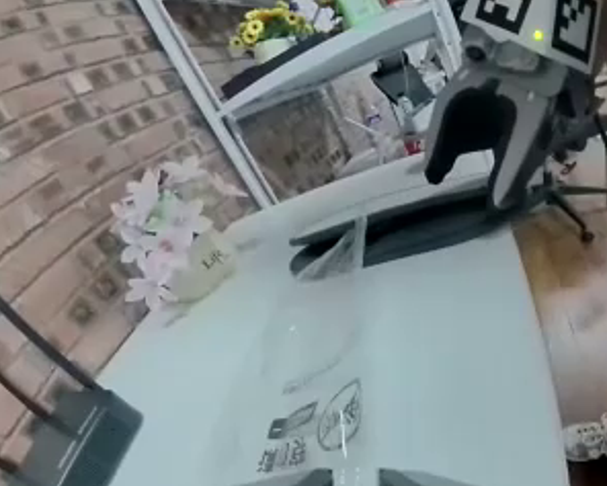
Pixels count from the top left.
Operator: Checking: how far is the spot at pixel (589, 454) from my camera right now? Answer in cm. Roughly is fine. Digits only.
Robot: 43
Operator: From the spot at pixel (519, 300), how far is the spot at pixel (411, 284)? Answer in cm. Roughly is fine. Digits only.
Robot: 9
Operator: What's the camera's distance to the spot at pixel (519, 300)? Answer in cm. Roughly is fine. Digits only.
Robot: 18
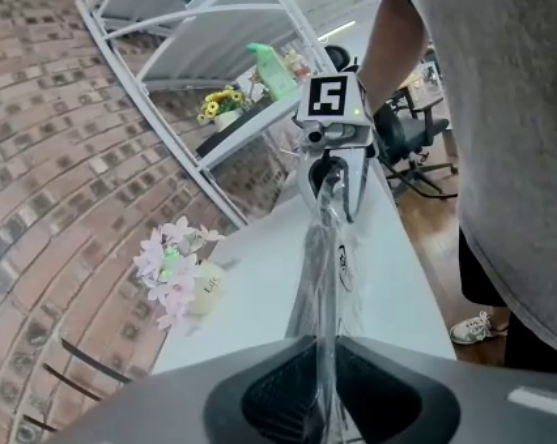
Operator: Checking: how far is the spot at pixel (281, 334) from my camera right now? Answer in cm. Roughly is fine. Digits only.
Robot: 26
Operator: From the spot at pixel (281, 334), how far is the spot at pixel (144, 205)? Answer in cm. Roughly is fine. Digits only.
Robot: 57
Operator: What's the camera's distance to the spot at pixel (234, 216)? Answer in cm. Roughly is fine. Digits only.
Robot: 83
